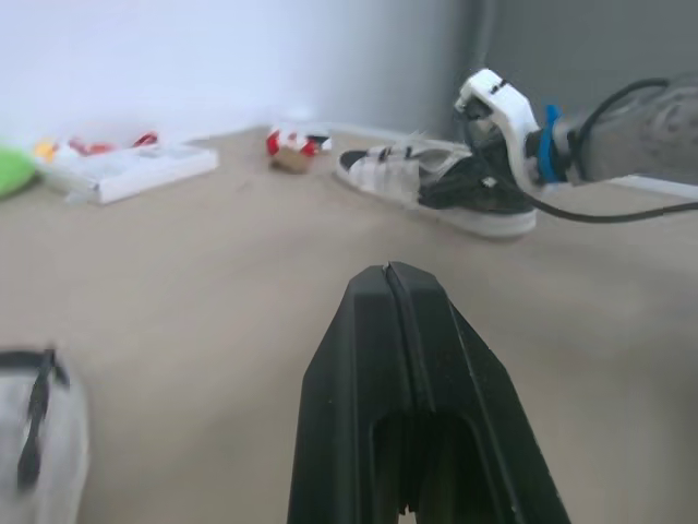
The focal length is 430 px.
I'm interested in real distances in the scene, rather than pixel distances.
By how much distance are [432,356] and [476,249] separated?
1.229 ft

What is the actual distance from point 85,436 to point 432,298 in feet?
0.669

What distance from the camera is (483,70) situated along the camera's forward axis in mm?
377

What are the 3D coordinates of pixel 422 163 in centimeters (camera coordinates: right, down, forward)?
(7.9, -10.9, 47.7)

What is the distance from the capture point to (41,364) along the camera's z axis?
202mm

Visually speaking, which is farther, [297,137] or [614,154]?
[297,137]

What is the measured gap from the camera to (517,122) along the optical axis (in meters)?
0.363

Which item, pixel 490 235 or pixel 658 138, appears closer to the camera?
pixel 658 138

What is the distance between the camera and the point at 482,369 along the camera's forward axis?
63 millimetres

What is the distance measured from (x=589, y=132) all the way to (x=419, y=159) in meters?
0.185

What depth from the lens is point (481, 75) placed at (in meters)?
0.374

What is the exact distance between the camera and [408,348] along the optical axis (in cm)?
6.4

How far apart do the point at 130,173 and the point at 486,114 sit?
390 millimetres

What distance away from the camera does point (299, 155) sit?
0.618 metres

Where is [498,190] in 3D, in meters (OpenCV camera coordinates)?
(0.137, -0.066, 0.399)

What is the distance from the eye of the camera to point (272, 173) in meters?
0.635

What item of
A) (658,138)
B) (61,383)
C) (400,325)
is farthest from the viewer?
(658,138)

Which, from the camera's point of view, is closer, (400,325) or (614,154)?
(400,325)

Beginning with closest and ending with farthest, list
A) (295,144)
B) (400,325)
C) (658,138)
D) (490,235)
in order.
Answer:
(400,325) → (658,138) → (490,235) → (295,144)

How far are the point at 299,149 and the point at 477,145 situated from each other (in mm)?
298

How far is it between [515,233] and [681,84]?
0.182m

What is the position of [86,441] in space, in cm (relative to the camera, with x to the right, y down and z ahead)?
(-12.3, 8.3, 19.9)

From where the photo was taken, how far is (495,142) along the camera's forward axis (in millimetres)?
385
